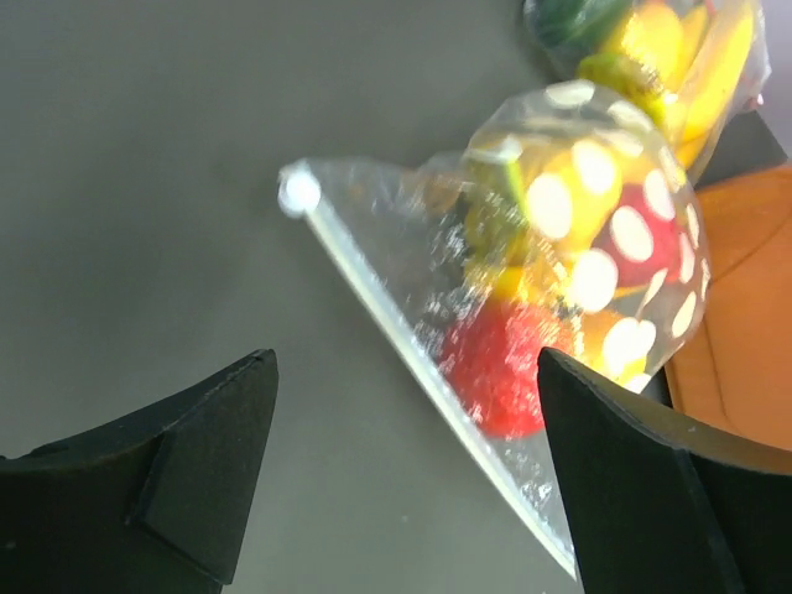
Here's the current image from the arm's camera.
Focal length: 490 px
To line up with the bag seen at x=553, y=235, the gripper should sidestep right.
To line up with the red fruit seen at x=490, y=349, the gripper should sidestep right.
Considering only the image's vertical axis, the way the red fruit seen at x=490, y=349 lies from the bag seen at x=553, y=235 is down.
